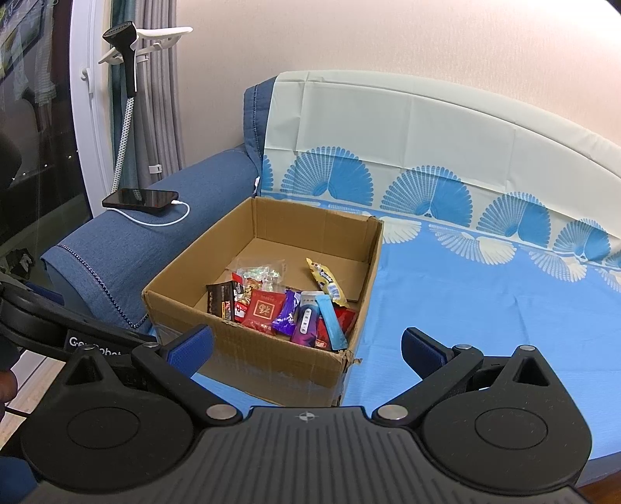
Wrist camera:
Guess how far the open cardboard box located at [272, 360] is from the lens.
=> 31.0 cm
In terms of distance to the camera, which is greater: the point at [439, 89] or the blue patterned seat located at [485, 294]?
=> The point at [439, 89]
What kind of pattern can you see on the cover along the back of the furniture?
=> It has a row of fan or shell shapes in blue and white.
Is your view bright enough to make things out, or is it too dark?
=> It's bright enough, and things are easy to make out.
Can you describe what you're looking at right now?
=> I see an open cardboard box of colourful packets sitting on blue furniture with a patterned cover, with my black gripper in the foreground.
how far is the red packet located at [263, 311] from the point located at [130, 68] in real life
=> 82.4 cm
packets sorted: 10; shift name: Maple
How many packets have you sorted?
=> 10 packets
